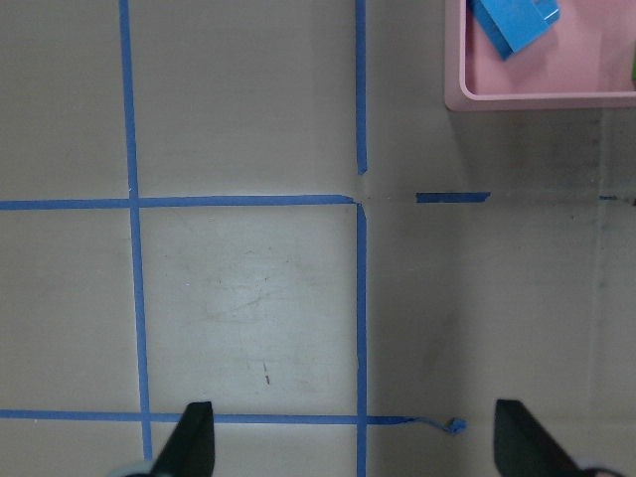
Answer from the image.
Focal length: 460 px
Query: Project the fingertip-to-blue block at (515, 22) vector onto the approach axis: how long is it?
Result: 28.2 cm
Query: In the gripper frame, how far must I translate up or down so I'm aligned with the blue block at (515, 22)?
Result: 22.4 cm up
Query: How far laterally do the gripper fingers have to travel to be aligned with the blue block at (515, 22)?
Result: 16.1 cm right
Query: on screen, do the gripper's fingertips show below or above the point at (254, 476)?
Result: above
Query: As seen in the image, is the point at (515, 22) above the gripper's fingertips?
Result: yes
